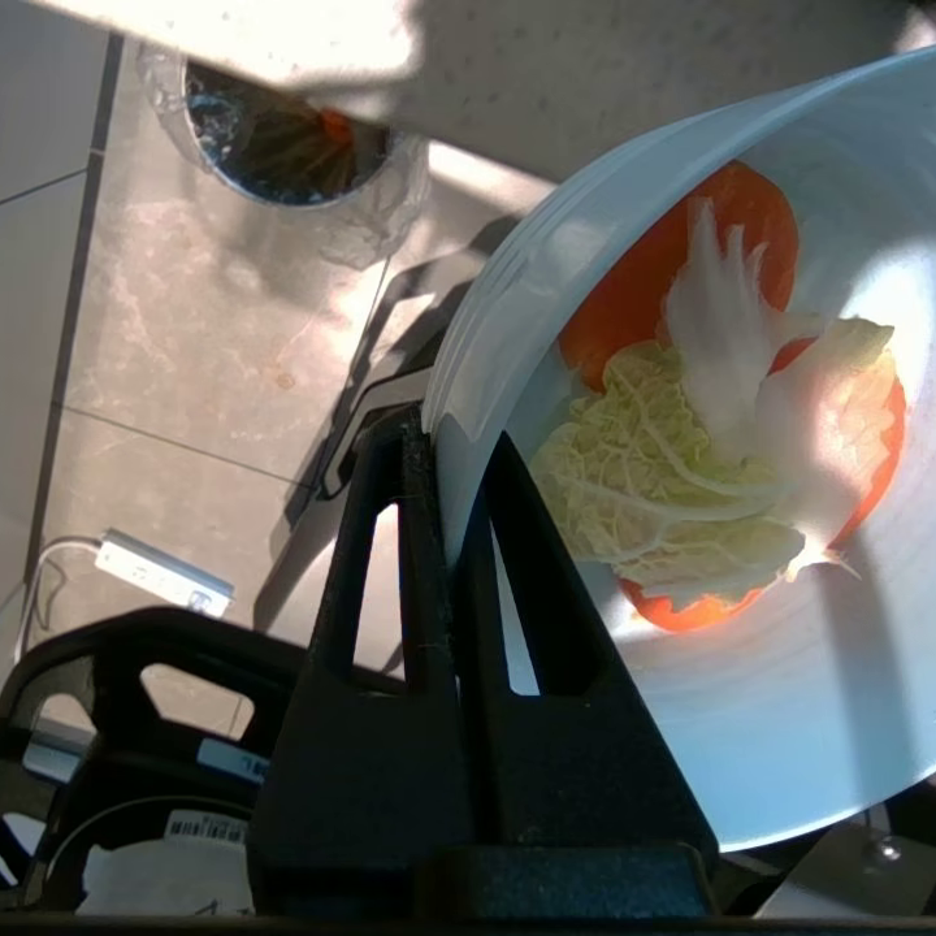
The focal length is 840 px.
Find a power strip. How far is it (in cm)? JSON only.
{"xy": [128, 557], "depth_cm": 126.1}
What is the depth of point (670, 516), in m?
0.18
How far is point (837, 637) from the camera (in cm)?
22.1
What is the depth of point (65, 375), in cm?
113.6
